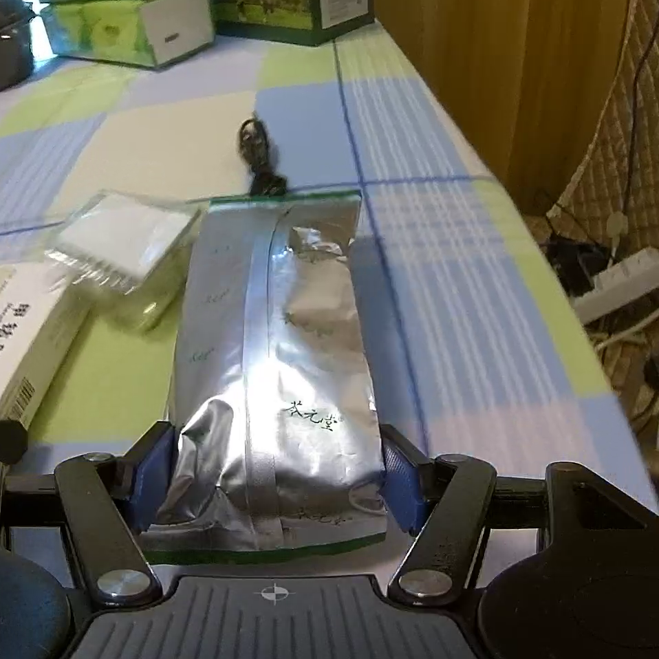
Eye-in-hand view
Which side edge, left or right, could the power strip seen at <644, 271> reach only after the longer sideways trip? -> Left.
In a selfie-style mirrored version of this photo, is the power strip seen at <644, 271> on the left side? -> Yes.
